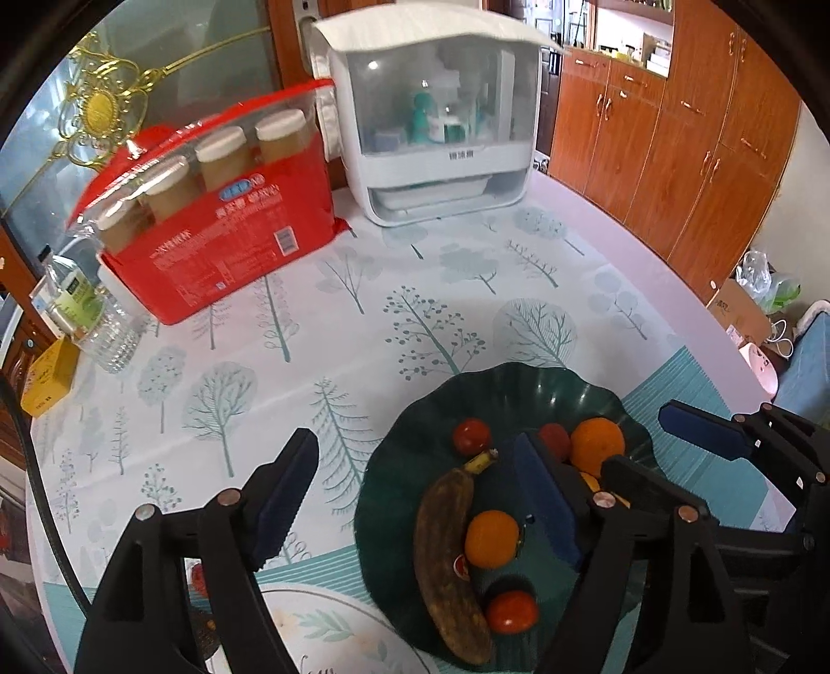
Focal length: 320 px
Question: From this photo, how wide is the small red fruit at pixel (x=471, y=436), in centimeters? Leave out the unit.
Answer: 2.8

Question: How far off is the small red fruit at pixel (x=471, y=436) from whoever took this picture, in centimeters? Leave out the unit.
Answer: 22.1

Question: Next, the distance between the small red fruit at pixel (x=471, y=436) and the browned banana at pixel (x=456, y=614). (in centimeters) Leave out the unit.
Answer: 12.6

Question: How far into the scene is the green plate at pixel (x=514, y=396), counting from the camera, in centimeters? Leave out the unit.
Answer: 24.8

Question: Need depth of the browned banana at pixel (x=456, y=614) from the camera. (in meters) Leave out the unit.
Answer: 0.142

